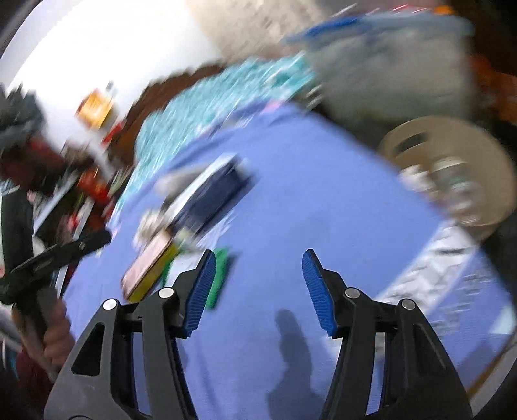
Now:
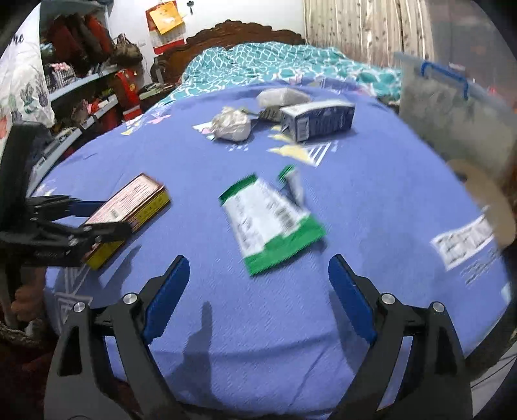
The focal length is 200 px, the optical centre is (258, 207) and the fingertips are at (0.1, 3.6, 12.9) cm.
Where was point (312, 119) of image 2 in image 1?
[195, 206]
